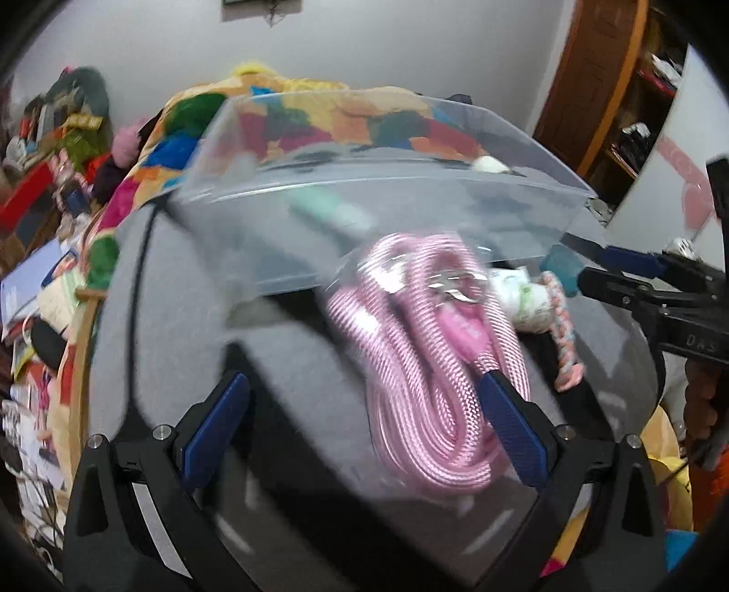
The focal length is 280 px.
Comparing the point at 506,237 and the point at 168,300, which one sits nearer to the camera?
the point at 168,300

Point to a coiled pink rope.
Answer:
(428, 364)

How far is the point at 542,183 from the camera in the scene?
5.16 inches

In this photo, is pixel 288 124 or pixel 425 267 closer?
pixel 425 267

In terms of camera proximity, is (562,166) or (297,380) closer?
(297,380)

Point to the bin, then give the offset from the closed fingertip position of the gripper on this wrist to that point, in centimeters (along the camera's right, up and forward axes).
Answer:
(479, 137), offset (12.6, 20.8, 12.4)

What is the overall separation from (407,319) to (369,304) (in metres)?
0.017

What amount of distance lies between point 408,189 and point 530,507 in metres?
0.167

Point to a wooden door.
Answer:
[588, 82]

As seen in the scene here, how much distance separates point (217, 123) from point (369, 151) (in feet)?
0.512

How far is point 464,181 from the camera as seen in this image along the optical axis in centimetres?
11.5

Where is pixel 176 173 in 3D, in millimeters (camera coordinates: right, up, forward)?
(-372, 238, 422)

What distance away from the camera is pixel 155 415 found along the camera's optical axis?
101 mm

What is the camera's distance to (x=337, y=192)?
0.347 feet

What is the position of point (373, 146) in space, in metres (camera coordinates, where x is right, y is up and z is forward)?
(0.009, 0.143, 0.245)

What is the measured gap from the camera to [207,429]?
6.9 centimetres

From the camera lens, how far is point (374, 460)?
10.7 cm

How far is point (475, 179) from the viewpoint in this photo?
0.380 feet

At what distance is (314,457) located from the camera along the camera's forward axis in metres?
0.105

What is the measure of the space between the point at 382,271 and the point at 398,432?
6.6 cm
